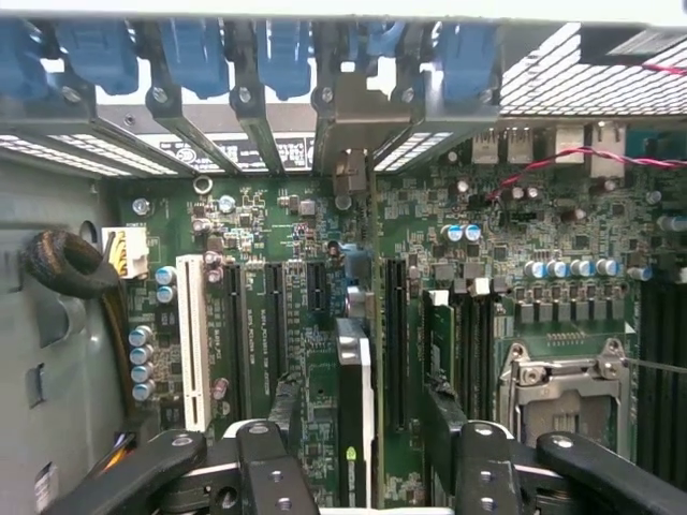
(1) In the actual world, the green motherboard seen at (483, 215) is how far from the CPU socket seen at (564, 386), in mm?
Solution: approximately 104 millimeters
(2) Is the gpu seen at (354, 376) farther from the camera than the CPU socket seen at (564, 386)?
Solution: nope
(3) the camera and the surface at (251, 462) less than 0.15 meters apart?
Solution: yep
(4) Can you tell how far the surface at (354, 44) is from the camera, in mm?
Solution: approximately 99 millimeters
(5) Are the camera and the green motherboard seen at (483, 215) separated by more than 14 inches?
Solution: nope
